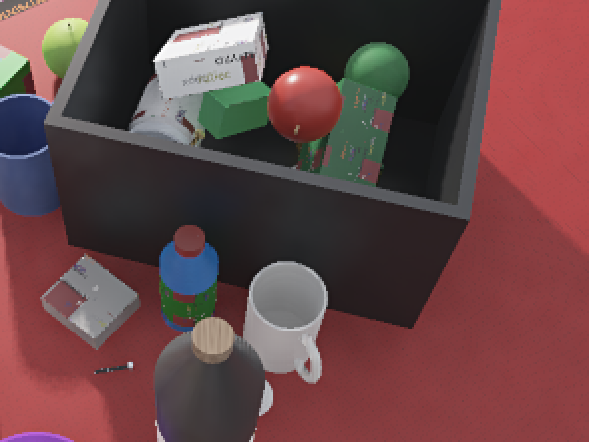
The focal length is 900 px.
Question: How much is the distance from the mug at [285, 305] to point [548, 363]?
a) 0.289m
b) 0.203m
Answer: a)

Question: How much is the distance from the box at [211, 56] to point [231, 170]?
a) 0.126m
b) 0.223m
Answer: a)

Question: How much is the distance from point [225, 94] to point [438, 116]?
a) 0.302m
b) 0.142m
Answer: a)

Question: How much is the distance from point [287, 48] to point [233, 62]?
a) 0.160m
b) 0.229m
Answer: b)

